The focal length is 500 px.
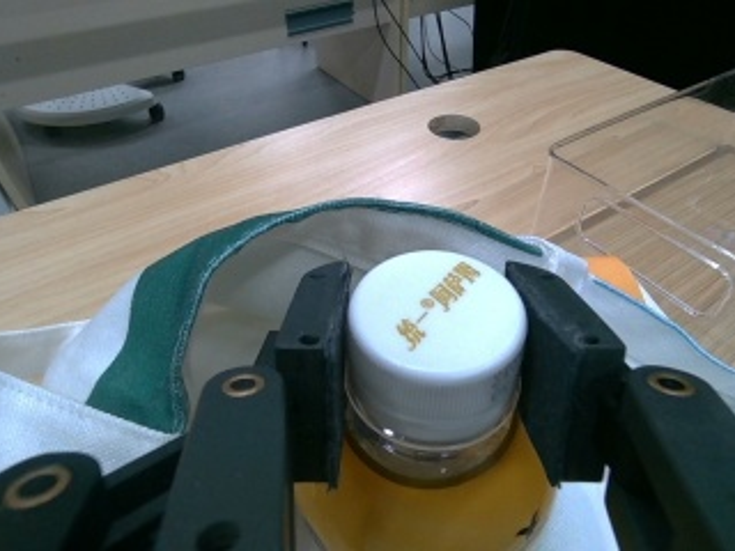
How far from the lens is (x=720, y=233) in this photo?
1.139 feet

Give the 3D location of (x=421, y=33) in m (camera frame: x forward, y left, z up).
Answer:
(1.660, -0.182, 0.815)

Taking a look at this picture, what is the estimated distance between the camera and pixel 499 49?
1396 millimetres

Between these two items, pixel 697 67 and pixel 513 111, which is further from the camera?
pixel 697 67

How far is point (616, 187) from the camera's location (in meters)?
0.392

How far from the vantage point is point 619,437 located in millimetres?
70

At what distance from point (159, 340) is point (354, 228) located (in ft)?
0.197

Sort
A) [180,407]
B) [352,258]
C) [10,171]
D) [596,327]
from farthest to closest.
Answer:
1. [10,171]
2. [352,258]
3. [180,407]
4. [596,327]

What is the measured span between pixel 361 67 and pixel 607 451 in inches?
74.04

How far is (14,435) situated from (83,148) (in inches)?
70.31

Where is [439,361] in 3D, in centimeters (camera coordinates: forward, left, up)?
(8.0, -1.2, -1.4)

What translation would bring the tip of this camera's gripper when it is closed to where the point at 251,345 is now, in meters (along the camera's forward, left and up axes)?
(0.045, 0.049, -0.016)

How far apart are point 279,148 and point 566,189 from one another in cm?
26.1

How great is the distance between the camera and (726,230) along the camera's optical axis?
350mm

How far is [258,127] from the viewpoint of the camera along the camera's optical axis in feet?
5.567

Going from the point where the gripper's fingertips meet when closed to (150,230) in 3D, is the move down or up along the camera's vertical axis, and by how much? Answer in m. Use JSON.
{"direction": "up", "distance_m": 0.039}

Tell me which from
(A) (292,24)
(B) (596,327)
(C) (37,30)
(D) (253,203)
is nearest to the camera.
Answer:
(B) (596,327)

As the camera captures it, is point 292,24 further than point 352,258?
Yes

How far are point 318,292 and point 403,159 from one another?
354 millimetres

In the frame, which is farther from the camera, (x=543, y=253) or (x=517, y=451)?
(x=543, y=253)

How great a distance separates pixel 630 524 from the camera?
0.064 metres

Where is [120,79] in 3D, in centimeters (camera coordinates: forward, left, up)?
(124.5, 61.7, 49.2)

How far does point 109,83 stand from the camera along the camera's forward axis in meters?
1.238

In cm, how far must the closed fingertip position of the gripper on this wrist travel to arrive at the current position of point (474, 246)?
2.9

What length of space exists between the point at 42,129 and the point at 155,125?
15.31 inches

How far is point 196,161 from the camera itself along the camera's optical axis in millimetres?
432

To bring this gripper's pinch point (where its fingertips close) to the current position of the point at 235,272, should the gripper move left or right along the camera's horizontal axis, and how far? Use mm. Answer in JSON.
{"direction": "left", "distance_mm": 50}
